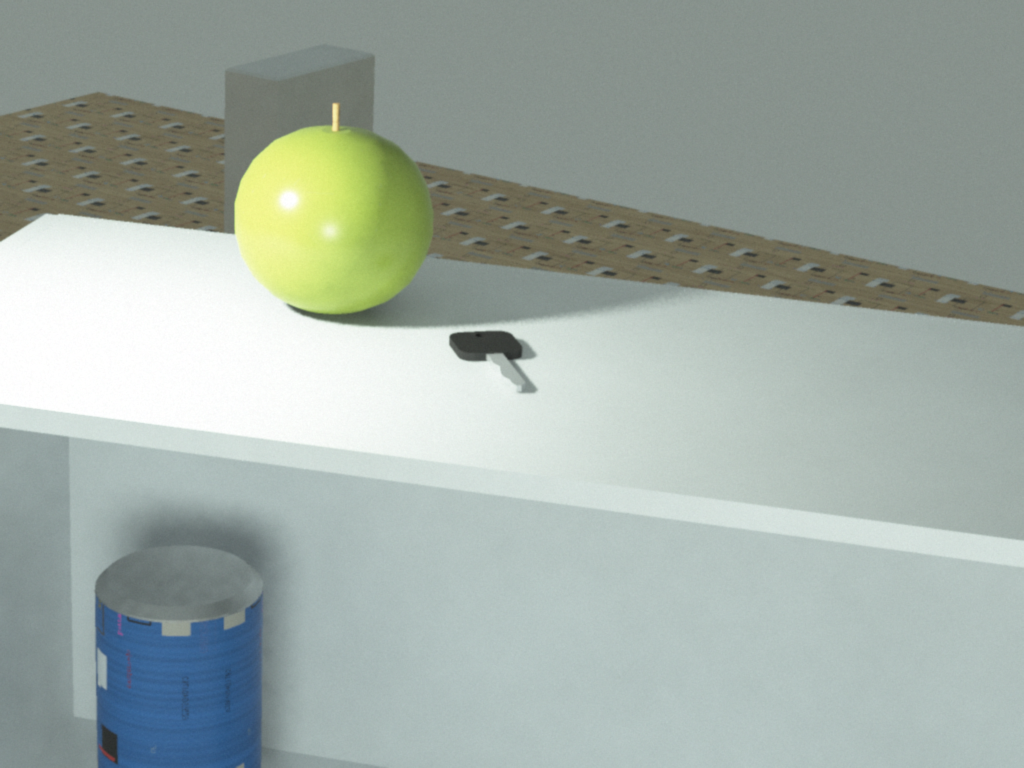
Between the spot at pixel (177,263) and the key @ (490,351), how far is it, in millimetres? No need to be exact. Format: JSON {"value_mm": 160}
Please give distance of the spot at pixel (227,218) from the spot at pixel (677,556). [millimetres] No need to be exact. Format: JSON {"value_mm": 2441}
What's the depth of the key @ (490,351) in this frame, in millimetres? No need to be exact. Format: JSON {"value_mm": 876}
Tell me the distance from the viewpoint to the spot at pixel (578,732). [millimetres] No need to be exact. Format: JSON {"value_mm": 1042}
